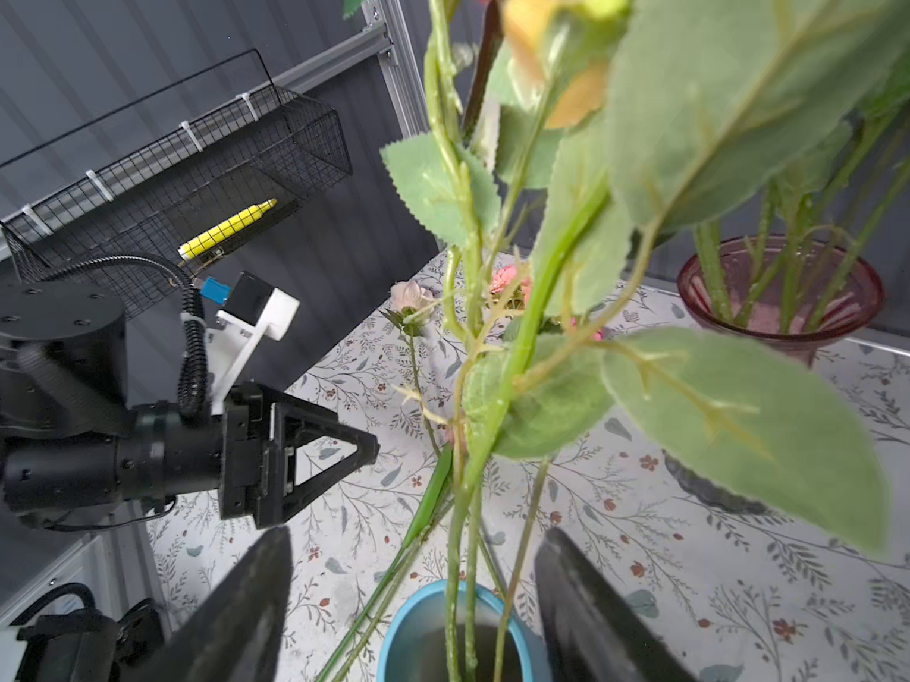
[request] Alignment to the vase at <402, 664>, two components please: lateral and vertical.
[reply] Left: 0.9 cm / down: 14.3 cm
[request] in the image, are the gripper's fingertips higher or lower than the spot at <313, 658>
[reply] Higher
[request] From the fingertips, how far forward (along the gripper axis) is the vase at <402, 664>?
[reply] 4.6 cm
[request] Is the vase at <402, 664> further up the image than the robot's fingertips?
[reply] No
